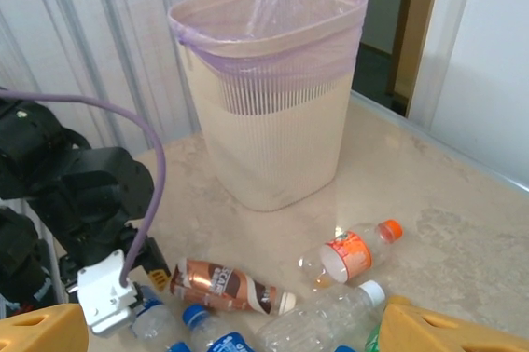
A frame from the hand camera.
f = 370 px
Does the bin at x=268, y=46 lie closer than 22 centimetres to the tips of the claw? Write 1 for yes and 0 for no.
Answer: 0
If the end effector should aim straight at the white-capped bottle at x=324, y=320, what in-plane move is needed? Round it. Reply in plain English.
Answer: Aiming the tool tip at the white-capped bottle at x=324, y=320 without moving forward requires 11 centimetres to the right and 27 centimetres down.
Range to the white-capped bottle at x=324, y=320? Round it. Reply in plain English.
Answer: Seen from the camera, the white-capped bottle at x=324, y=320 lies at a depth of 44 centimetres.
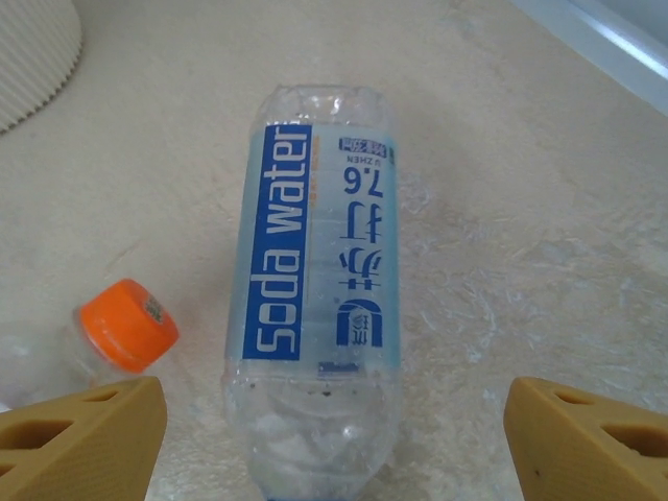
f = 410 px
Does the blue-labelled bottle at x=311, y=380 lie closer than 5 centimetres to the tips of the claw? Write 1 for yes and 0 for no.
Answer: 1
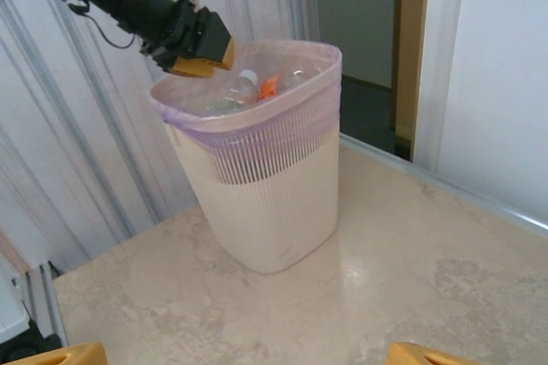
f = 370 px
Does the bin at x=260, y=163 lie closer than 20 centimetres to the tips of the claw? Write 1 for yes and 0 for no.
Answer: 0
